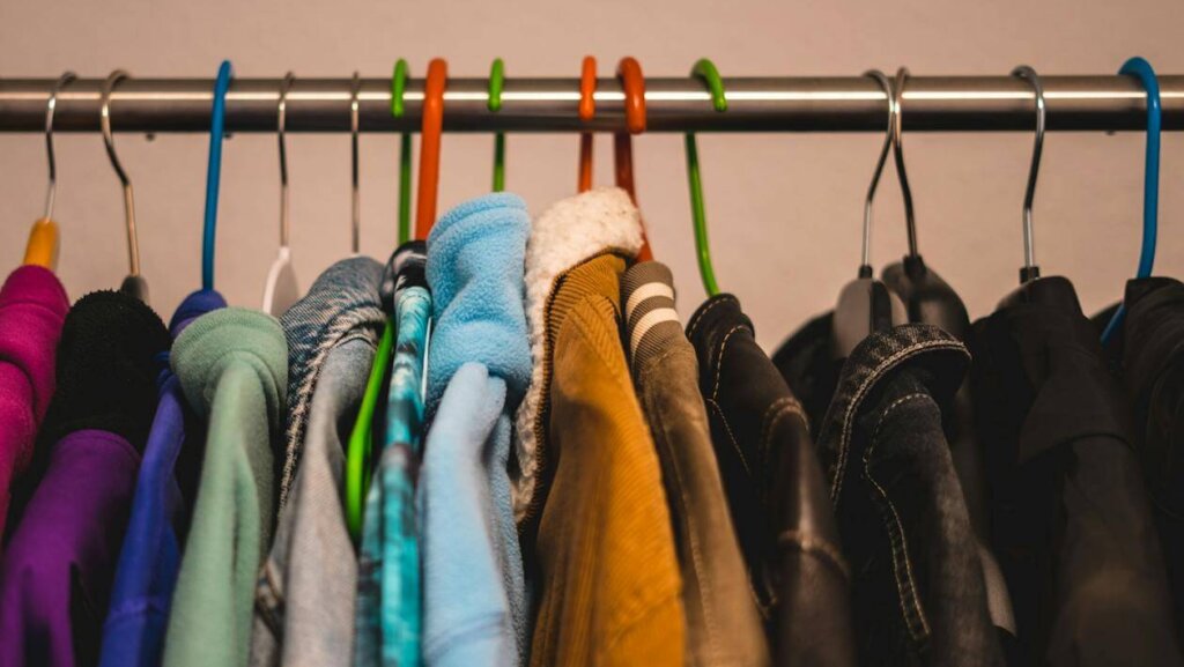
[request] How far apart, point to point, are the white plastic hanger @ <282, 265> and the gray plastic hanger @ <915, 269>?
[reply] approx. 30.8 cm
[request] Tell me the distance from the viewpoint to the black plastic hanger @ <867, 290>.
[reply] approx. 68.2 cm
[request] Give me the range from the camera to the silver metal hanger @ <1033, 172>.
[reply] approx. 69.0 cm
